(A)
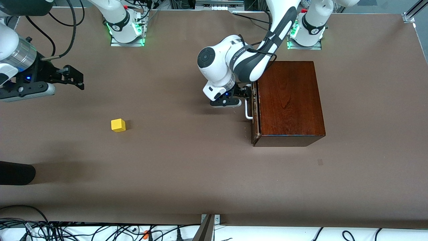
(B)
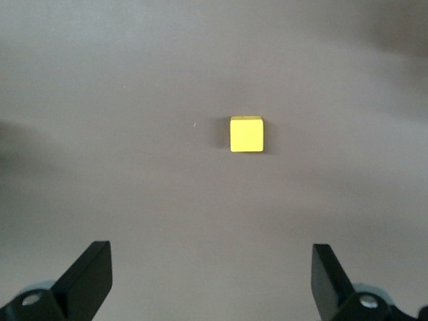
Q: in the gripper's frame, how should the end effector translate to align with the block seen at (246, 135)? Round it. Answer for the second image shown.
right by 1in; up by 0in

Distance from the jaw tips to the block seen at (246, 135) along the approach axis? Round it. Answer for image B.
about 14in

